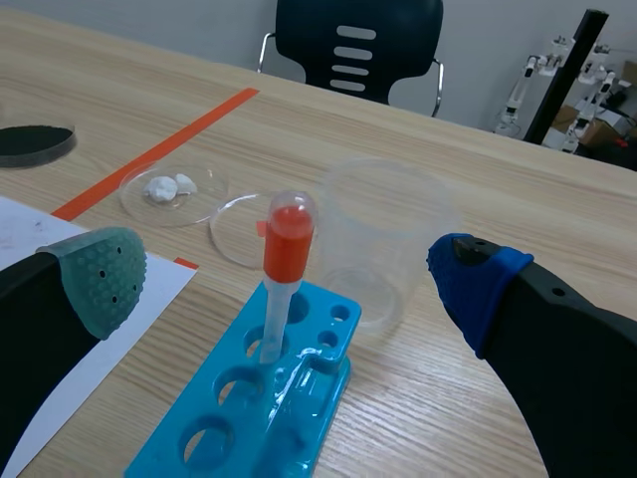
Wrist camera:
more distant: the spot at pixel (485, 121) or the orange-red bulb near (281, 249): spot at pixel (485, 121)
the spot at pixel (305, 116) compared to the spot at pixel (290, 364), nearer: spot at pixel (290, 364)
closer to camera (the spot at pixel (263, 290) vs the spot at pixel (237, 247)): spot at pixel (263, 290)
